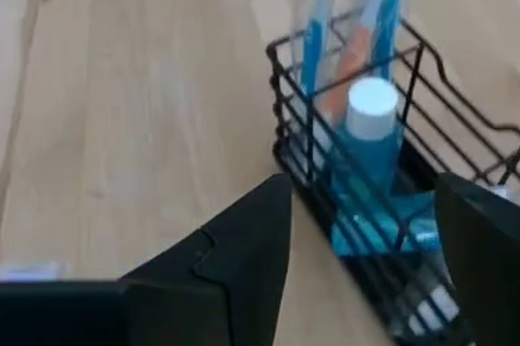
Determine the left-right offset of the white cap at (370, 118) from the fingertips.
Right 1.2 cm
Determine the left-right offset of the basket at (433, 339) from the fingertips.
Right 4.2 cm
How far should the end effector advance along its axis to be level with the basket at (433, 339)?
6.1 cm
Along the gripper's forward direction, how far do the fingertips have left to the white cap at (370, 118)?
9.0 cm
